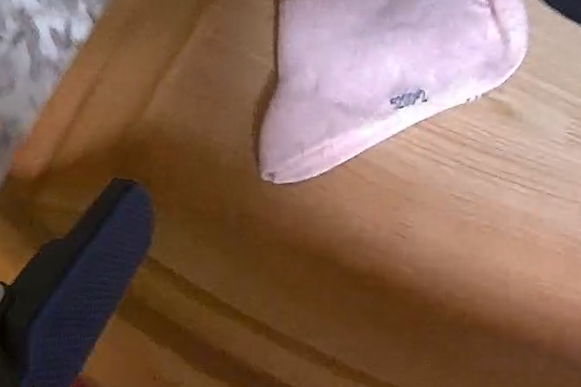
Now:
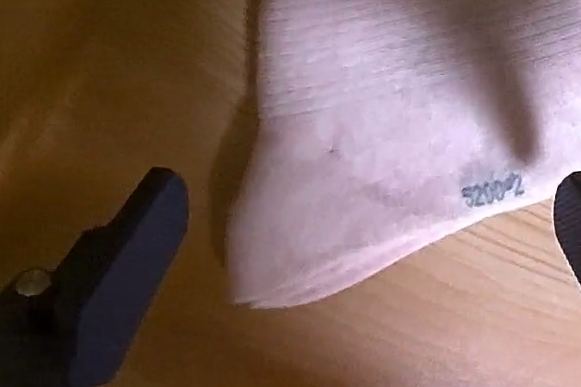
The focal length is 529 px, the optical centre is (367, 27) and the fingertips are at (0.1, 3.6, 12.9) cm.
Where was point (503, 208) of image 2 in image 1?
[420, 114]
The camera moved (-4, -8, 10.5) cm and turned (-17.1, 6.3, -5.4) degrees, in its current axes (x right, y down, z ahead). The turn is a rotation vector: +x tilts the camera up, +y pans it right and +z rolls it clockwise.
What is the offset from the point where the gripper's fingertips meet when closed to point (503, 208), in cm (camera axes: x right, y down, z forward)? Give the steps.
Match in image 1: (420, 114)
Lens distortion: significant, but it mostly cancels in the depth
With the camera's turn undone = (420, 114) rotated by (17.1, -6.3, 5.4) degrees = (360, -43)
Parallax in y = -43 - 208 = -251 px
Pixels from centre = -43 - 27 = -70 px
Depth = (focal length × move down - pixels from centre × move ahead) / parallax = (529 × (-8) - (-70) × 10.5) / (-251) = (-4232 - (-735)) / (-251) = -3497 / (-251) = 13.9 cm
Right of the camera ≈ 3.8 cm
Down from the camera ≈ 5.1 cm
From the fingertips = (right, down, depth) - fingertips = (3.8, 5.1, 13.9) - (0.1, 3.6, 12.9) = (3.7, 1.5, 1.0) cm
Would the fingertips close on that exact spot? maybe
